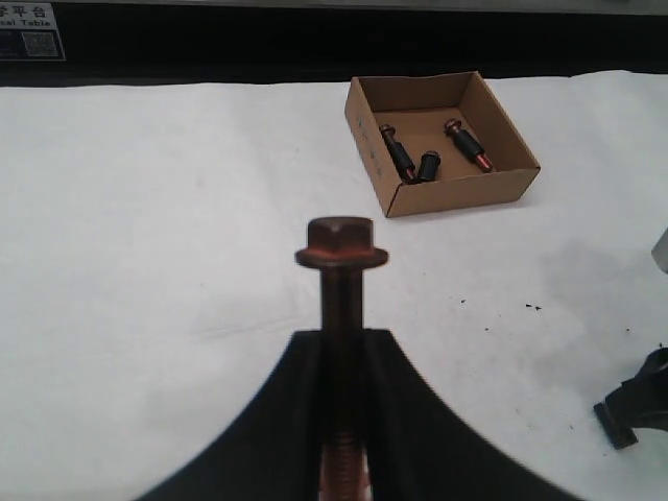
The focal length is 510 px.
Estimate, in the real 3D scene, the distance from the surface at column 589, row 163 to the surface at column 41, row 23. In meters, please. 0.609 m
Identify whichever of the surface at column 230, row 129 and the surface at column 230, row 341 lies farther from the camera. the surface at column 230, row 129
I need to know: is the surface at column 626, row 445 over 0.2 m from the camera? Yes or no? yes
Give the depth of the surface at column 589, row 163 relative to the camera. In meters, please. 0.586 m
